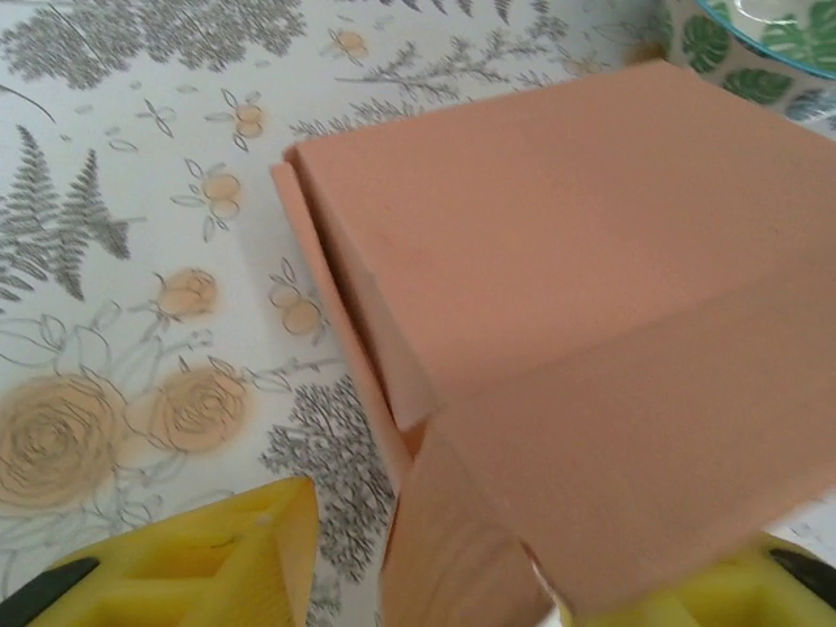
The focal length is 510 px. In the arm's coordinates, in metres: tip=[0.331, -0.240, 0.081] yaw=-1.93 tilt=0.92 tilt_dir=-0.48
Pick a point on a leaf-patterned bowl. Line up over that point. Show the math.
Leaf-patterned bowl: at (700, 35)
Spot straight below the gripper: (397, 525)
Offset right in the picture ~ 0.110 m
Offset up in the picture ~ 0.172 m
Picture right, in the arm's axes = (cos(yaw), sin(yaw)) = (cos(-1.93), sin(-1.93)) = (-0.352, -0.936)
Picture up, in the arm's axes = (-sin(yaw), cos(yaw)) = (0.936, -0.352)
Move = offset right * picture right + offset up * picture up = 0.110 * (-0.352, -0.936) + 0.172 * (0.936, -0.352) = (0.122, -0.164) m
Goal = tip + move = (0.331, -0.240) + (0.122, -0.164) = (0.453, -0.404) m
Length of the move = sqrt(0.122**2 + (-0.164)**2) = 0.204 m
Lined up before moving (within 0.02 m)? 0.204 >= 0.02, so no
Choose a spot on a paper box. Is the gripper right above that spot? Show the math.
Paper box: at (576, 277)
Spot straight below the gripper: (397, 525)
Offset right in the picture ~ 0.031 m
Offset up in the picture ~ 0.046 m
Picture right, in the arm's axes = (cos(yaw), sin(yaw)) = (cos(-1.93), sin(-1.93)) = (-0.352, -0.936)
Picture up, in the arm's axes = (-sin(yaw), cos(yaw)) = (0.936, -0.352)
Move = offset right * picture right + offset up * picture up = 0.031 * (-0.352, -0.936) + 0.046 * (0.936, -0.352) = (0.032, -0.045) m
Goal = tip + move = (0.331, -0.240) + (0.032, -0.045) = (0.363, -0.285) m
Length of the move = sqrt(0.032**2 + (-0.045)**2) = 0.055 m
Lined up (within 0.02 m)? 0.055 >= 0.02, so no
